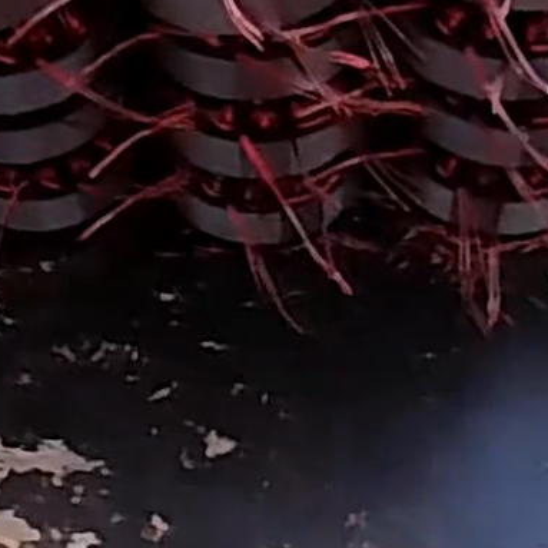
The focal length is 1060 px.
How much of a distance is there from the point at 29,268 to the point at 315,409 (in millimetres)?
142

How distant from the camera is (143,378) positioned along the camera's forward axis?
0.433m

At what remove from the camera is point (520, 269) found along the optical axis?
1.525 feet

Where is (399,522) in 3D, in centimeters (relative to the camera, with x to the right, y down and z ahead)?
(4.5, 9.0, 40.2)

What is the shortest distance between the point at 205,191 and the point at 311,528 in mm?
143

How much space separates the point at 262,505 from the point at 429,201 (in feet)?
0.513

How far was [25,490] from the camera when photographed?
40.3cm

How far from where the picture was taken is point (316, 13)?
0.388m

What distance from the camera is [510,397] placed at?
433mm

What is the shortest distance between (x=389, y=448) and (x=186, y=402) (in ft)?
0.263

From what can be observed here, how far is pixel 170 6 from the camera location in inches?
14.75

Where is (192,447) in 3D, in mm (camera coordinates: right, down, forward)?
(-32, 67, 415)

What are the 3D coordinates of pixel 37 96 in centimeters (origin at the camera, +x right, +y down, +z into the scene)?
(-9.4, -7.1, 41.3)

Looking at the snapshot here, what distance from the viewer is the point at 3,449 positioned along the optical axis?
16.20 inches

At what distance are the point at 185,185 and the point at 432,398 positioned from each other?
13.2 centimetres

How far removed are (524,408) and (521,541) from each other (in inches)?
2.12

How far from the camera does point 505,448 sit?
0.420 m

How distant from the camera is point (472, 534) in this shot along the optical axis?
400 millimetres
